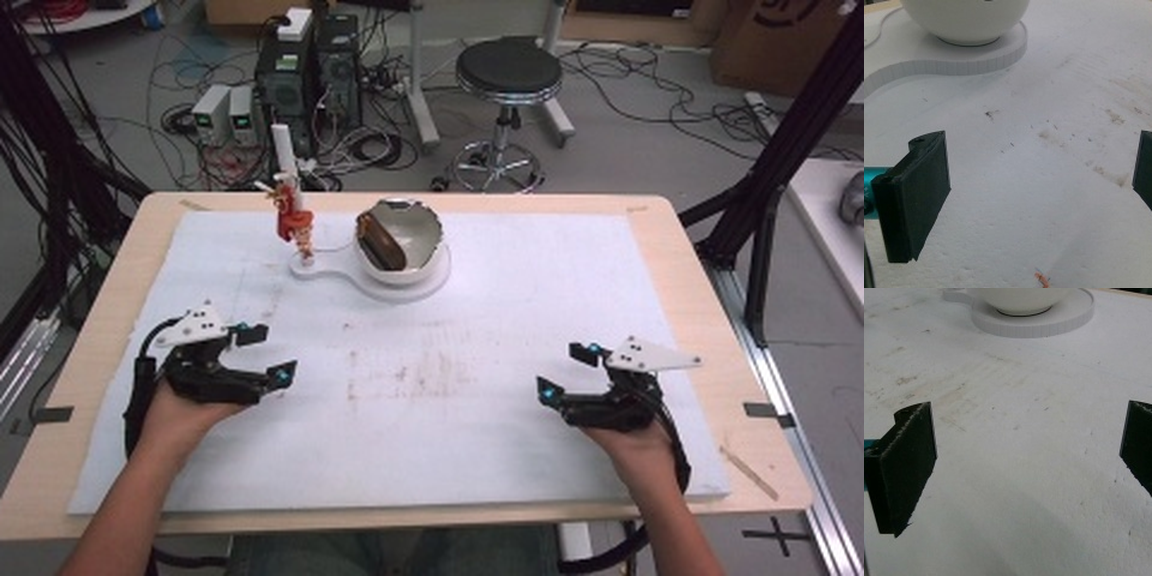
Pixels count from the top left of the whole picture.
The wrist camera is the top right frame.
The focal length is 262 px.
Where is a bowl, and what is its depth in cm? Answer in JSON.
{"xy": [965, 18], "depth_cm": 23.4}
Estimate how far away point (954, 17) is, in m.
0.23
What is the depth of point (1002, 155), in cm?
19.8
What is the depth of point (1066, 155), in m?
0.21
